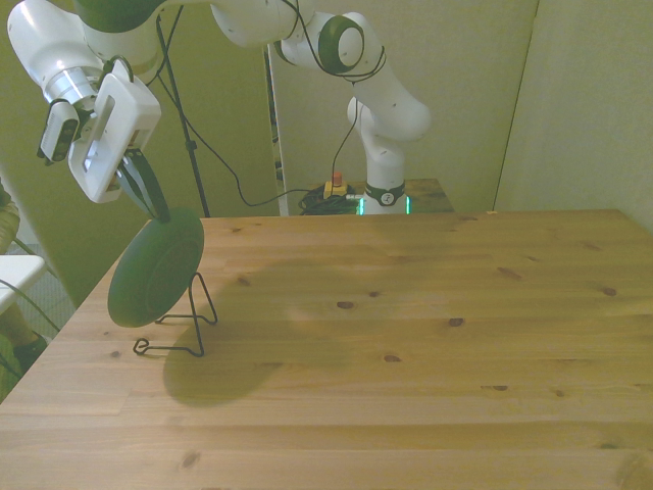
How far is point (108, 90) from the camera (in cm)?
48.3
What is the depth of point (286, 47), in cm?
83.2
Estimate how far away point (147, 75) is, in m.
0.606
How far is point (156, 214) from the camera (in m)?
0.519
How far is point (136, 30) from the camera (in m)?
0.519
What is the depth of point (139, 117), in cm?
47.3
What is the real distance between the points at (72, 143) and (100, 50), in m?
0.132
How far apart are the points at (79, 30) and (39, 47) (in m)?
0.073
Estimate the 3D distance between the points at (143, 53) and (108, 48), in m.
0.044
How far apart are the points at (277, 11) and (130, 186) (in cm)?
40.3
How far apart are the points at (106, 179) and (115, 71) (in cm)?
14.2
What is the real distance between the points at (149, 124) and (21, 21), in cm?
21.9
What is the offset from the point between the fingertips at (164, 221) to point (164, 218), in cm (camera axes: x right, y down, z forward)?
0.3, -0.2, -0.8
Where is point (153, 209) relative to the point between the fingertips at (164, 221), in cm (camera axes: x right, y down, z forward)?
-1.0, -1.4, -1.3
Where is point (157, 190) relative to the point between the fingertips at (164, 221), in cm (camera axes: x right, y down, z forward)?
-0.9, -4.1, -0.2
